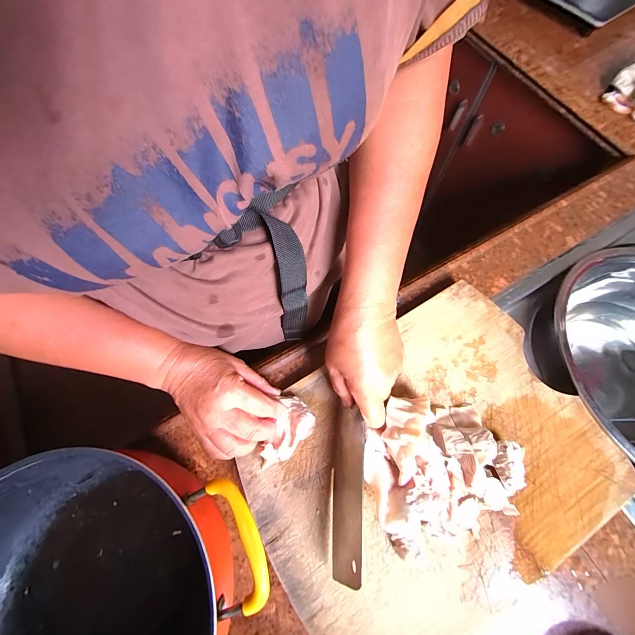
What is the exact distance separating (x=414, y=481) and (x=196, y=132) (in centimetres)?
31.3

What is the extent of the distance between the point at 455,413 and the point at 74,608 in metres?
0.45

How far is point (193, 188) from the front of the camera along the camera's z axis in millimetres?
148

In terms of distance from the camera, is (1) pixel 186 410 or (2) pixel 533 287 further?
(2) pixel 533 287

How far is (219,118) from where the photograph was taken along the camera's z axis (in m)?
0.14

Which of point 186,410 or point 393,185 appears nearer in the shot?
point 393,185

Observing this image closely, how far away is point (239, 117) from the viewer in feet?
0.45

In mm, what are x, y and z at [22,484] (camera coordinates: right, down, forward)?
(-293, 165, 294)

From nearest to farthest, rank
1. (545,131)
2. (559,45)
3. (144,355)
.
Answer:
1. (144,355)
2. (559,45)
3. (545,131)

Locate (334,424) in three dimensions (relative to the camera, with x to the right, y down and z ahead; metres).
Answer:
(0.020, 0.125, 0.346)

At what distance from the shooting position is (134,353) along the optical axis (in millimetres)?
280

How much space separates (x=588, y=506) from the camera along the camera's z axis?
12.39 inches

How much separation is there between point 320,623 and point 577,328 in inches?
21.25

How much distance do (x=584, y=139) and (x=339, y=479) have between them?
79.7 centimetres

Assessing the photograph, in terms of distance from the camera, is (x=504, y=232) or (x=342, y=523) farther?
(x=504, y=232)

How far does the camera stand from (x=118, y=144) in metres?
0.13

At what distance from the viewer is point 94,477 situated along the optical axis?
0.35 metres

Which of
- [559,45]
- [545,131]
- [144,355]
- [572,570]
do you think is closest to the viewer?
[144,355]

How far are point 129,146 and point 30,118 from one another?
3.2 cm

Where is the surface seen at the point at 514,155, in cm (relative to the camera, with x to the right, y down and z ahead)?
(50.6, -41.7, 76.3)

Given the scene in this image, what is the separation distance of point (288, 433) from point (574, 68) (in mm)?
894

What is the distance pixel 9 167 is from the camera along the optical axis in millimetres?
119

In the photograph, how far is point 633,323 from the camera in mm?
494
